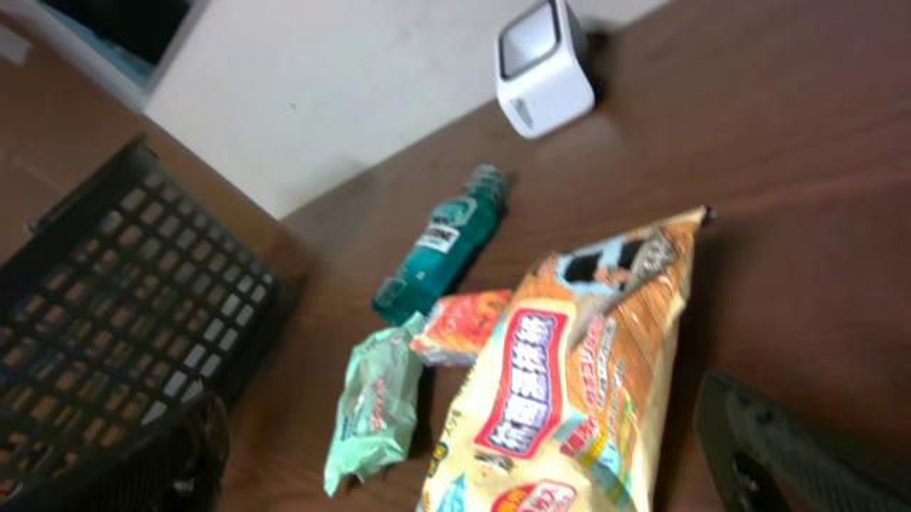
**Which way in the frame, right or left, does the pale green packet need to be nudged to align with the gripper? Format: JSON**
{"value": "right"}

**If someone slid the teal bottle over to the pale green packet, would it travel up or down in the frame? Format: JSON**
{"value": "down"}

